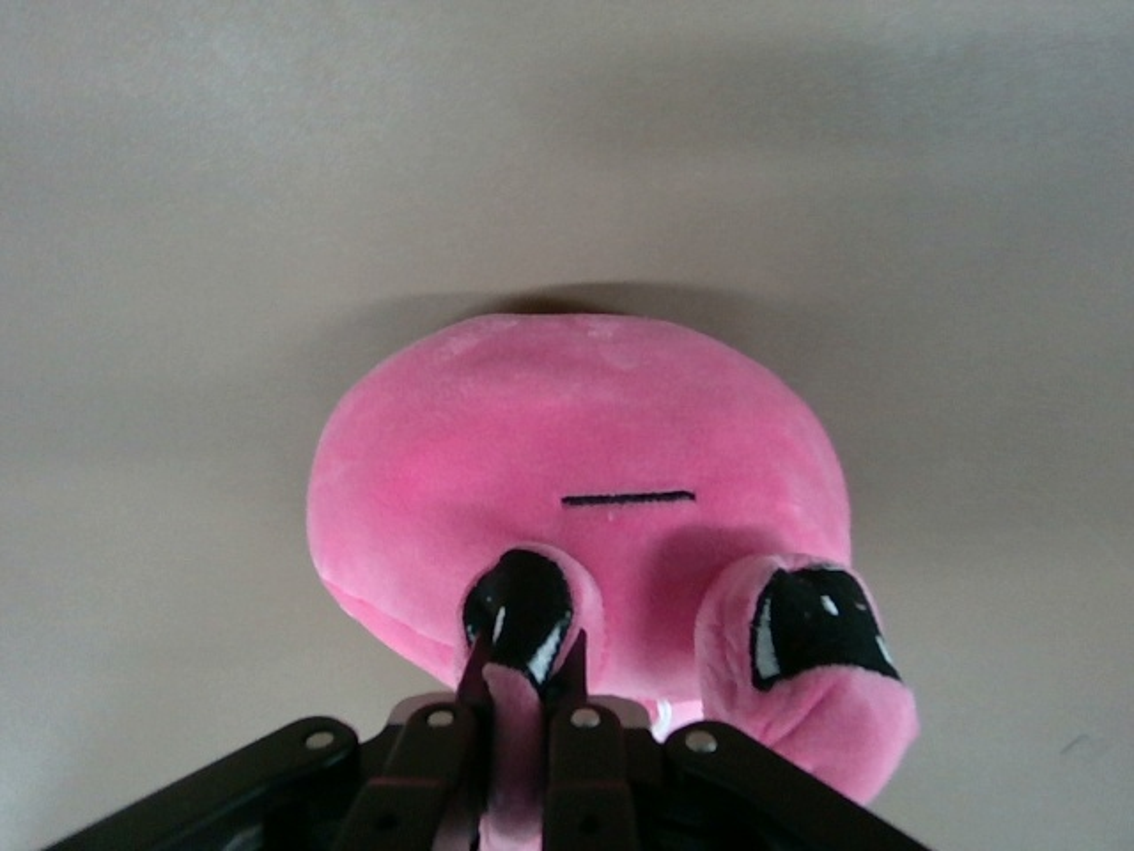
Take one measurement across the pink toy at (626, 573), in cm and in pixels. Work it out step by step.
Physical size: about 14.6 cm
Endpoints: (392, 648), (846, 503)
Apparent size = sqrt((846 - 392)^2 + (648 - 503)^2) = 477 px
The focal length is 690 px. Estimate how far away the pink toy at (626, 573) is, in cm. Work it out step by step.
Distance from the camera = focal length * physical size / apparent size = 690 * 14.6 / 477 = 21.1 cm
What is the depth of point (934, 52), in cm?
24.5
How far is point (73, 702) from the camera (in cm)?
38.7
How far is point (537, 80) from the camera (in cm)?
24.6
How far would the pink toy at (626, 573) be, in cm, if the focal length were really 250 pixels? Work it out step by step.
Distance from the camera = focal length * physical size / apparent size = 250 * 14.6 / 477 = 7.7 cm
